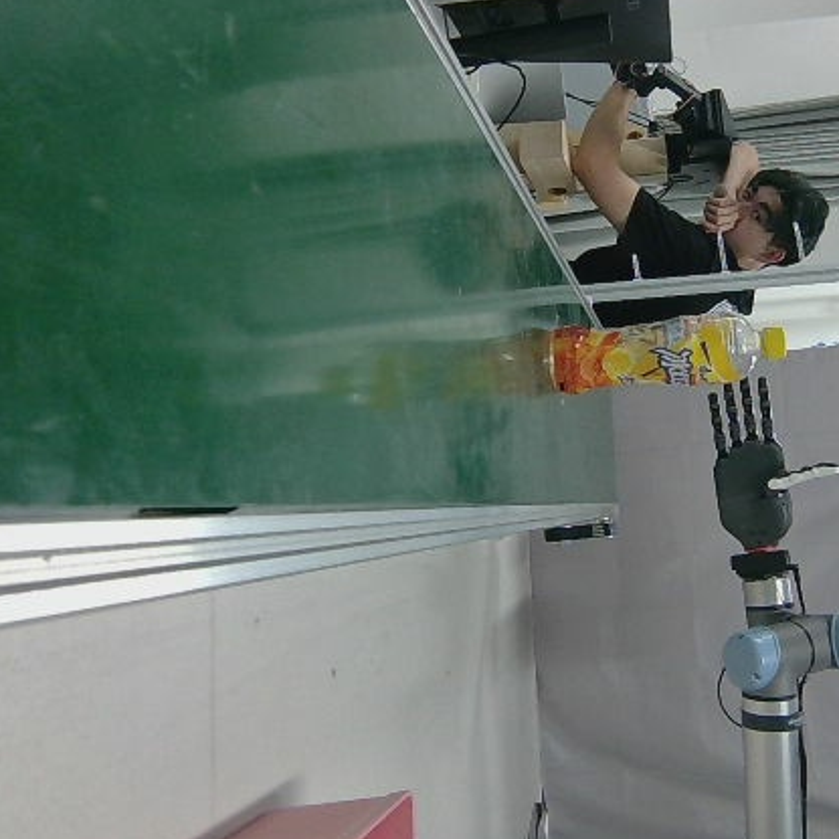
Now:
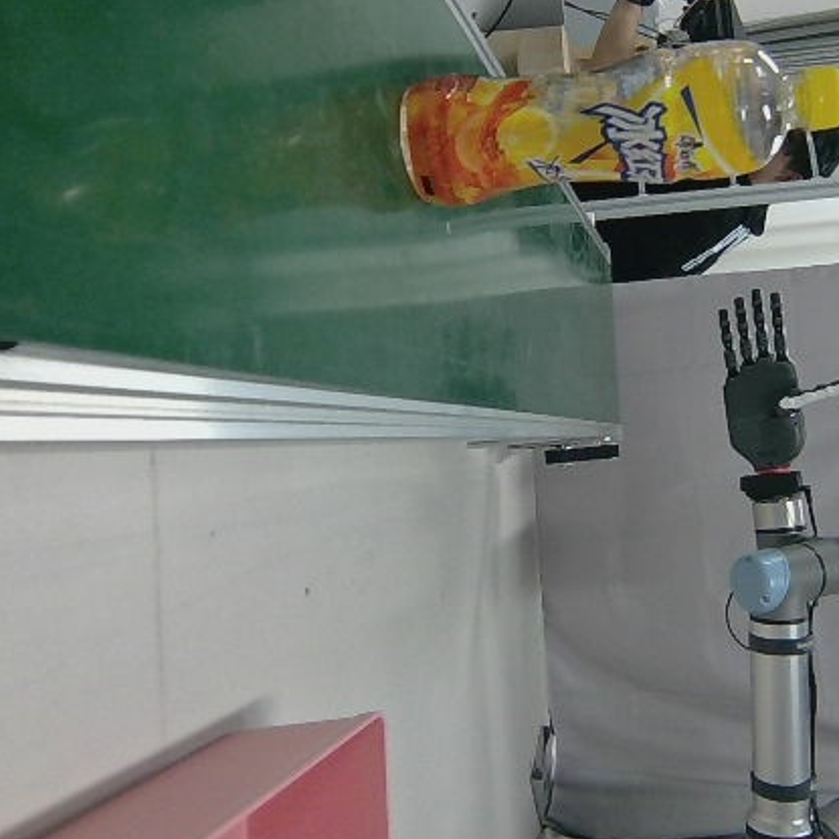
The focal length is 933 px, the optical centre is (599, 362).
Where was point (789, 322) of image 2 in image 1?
[776, 404]
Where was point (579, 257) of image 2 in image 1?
hidden
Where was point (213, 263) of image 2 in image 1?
[346, 422]
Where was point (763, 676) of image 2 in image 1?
[755, 753]
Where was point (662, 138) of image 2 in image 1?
moved
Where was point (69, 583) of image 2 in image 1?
[141, 672]
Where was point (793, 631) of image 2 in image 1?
[784, 708]
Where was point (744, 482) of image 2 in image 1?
[735, 560]
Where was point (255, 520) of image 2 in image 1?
[292, 606]
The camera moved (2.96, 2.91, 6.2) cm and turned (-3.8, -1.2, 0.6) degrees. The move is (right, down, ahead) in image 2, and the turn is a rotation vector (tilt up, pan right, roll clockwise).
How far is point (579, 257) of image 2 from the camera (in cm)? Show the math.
Same point in image 1: hidden, so can't triangulate
Estimated depth ≈ 111.7 cm
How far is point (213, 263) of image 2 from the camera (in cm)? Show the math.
Same point in image 1: (346, 422)
Lens distortion: small
Corrected for the turn = (346, 422) rotated by (3.8, 1.2, -0.6) degrees = (368, 362)
Disparity in x = 368 − 213 = 155 px
Pixels from centre = 368 − 599 = -231 px
Depth = (focal length × move right − pixels from centre × move ahead) ÷ disparity = (933 × 2.96 − (-231) × 6.2) ÷ 155 = (2761.68 − (-1432.2)) ÷ 155 = 4193.88 ÷ 155 = 27.1 cm
